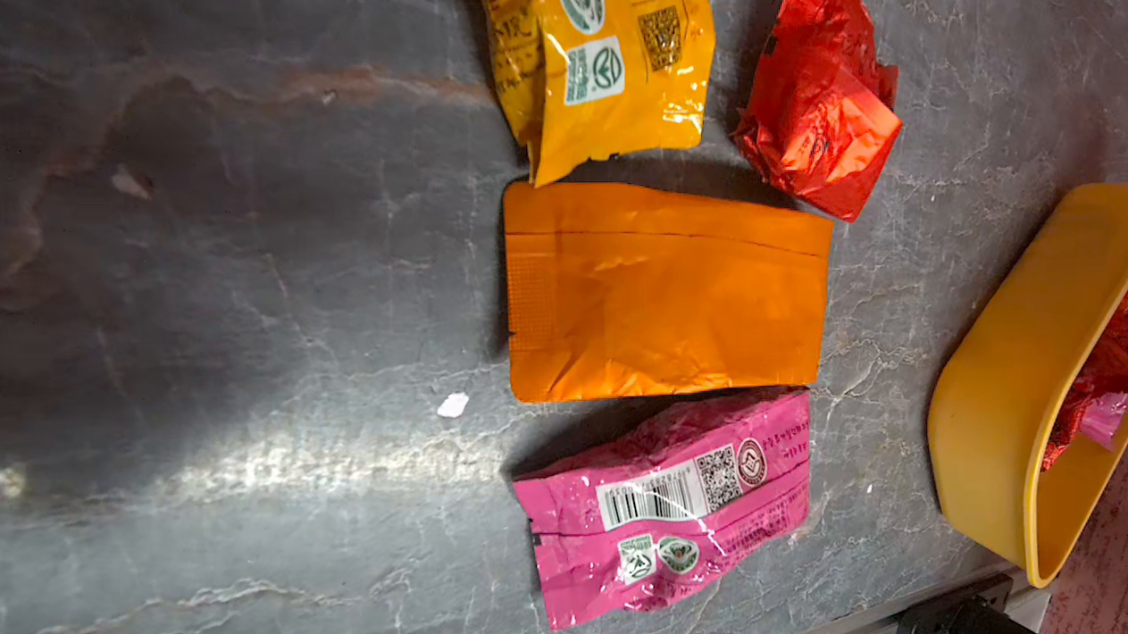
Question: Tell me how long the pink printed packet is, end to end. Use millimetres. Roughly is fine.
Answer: The estimate for the length of the pink printed packet is 102 mm.

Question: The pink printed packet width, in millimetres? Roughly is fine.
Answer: The pink printed packet is approximately 55 mm in width.

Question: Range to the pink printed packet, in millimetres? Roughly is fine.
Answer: The range from the camera to the pink printed packet is 188 mm.

